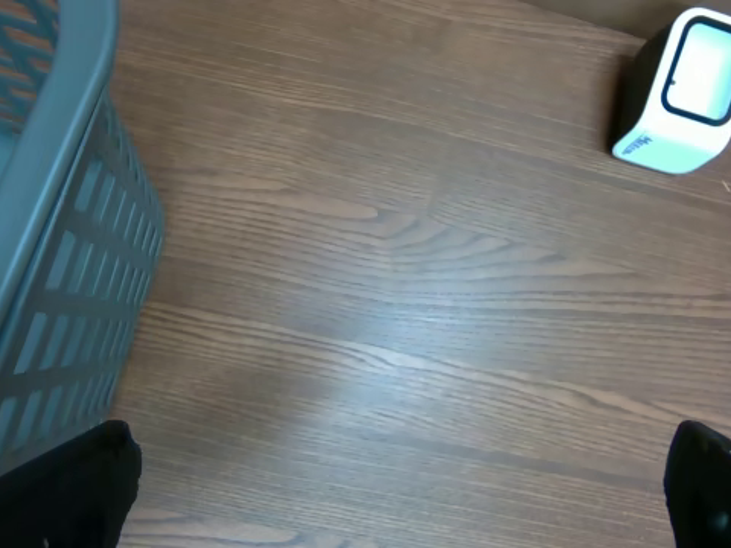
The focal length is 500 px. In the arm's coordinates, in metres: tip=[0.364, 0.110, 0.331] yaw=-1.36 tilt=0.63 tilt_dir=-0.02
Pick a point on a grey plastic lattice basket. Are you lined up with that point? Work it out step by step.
Grey plastic lattice basket: pixel (28, 218)
Where the gripper would land if lowered vertically: (313, 375)
Offset right in the picture ≈ -0.103 m
Offset up in the picture ≈ 0.062 m
Picture right, in the arm's axes = (cos(yaw), sin(yaw)) = (cos(-1.36), sin(-1.36)) = (0.209, -0.978)
Picture up, in the arm's axes = (-sin(yaw), cos(yaw)) = (0.978, 0.209)
Move = offset right × picture right + offset up × picture up = -0.103 × (0.209, -0.978) + 0.062 × (0.978, 0.209) = (0.039, 0.114) m
Goal = tip + move = (0.364, 0.110) + (0.039, 0.114) = (0.403, 0.224) m
Length of the move = √(0.039² + 0.114²) = 0.120 m
Lined up (within 0.02 m)? 0.120 ≥ 0.02, so no
